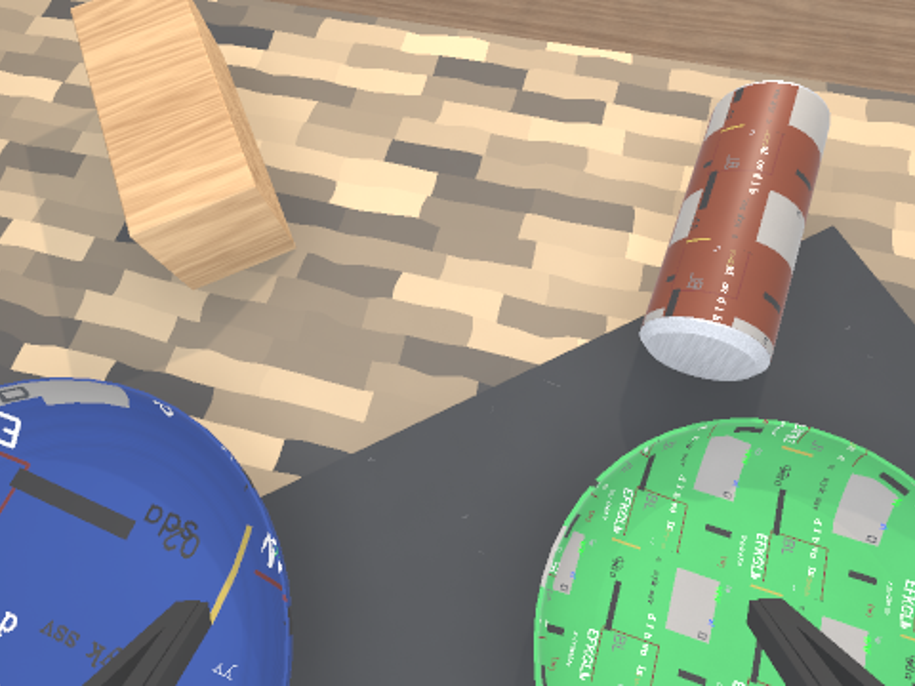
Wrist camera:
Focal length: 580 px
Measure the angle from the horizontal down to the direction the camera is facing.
70 degrees
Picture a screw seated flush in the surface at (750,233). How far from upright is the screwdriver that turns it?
1 degree
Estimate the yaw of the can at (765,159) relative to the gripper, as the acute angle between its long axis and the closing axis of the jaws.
67 degrees
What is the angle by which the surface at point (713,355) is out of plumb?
0 degrees
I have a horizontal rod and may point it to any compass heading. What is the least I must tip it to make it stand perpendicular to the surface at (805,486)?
65 degrees
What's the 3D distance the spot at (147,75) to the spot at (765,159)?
29.0 centimetres
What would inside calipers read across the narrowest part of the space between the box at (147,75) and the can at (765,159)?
18.0 centimetres
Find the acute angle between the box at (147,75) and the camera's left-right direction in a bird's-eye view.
67 degrees
